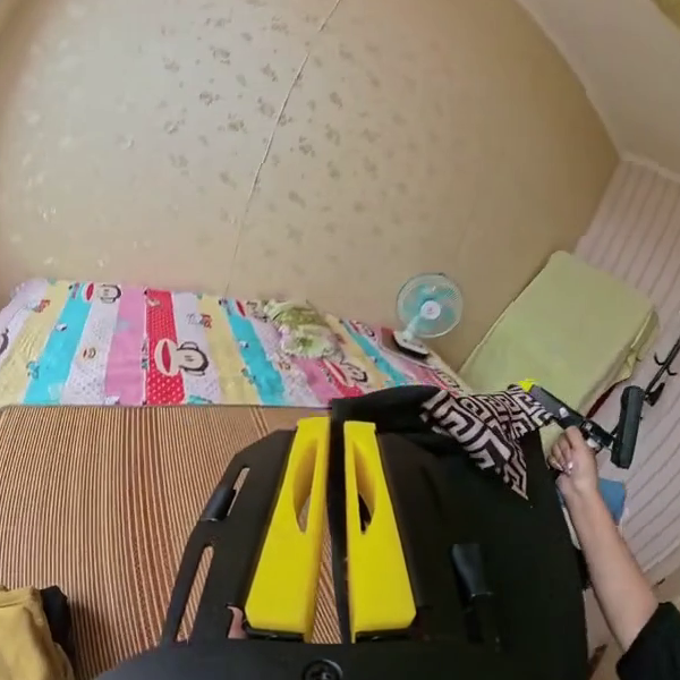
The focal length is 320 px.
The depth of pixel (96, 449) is 64.0 centimeters.
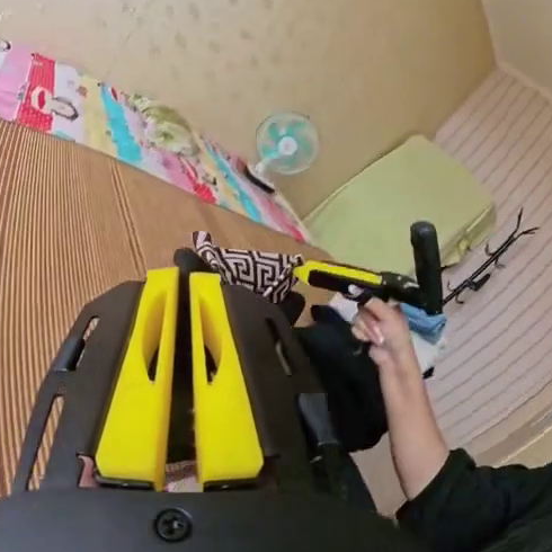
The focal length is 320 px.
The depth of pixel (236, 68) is 175.0 centimeters.
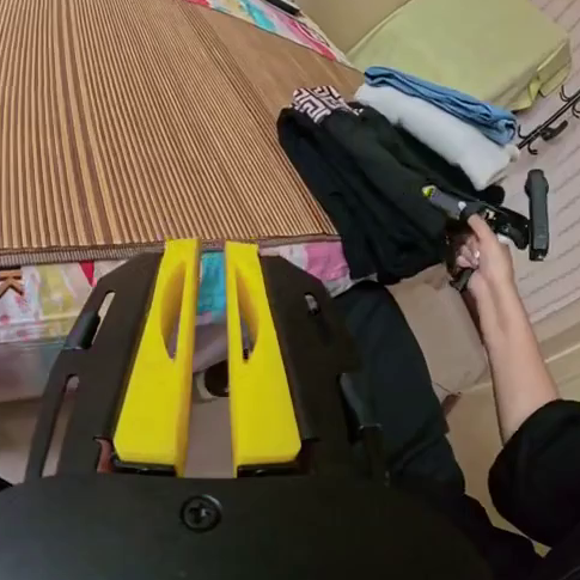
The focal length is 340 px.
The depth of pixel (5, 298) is 23.3 centimeters.
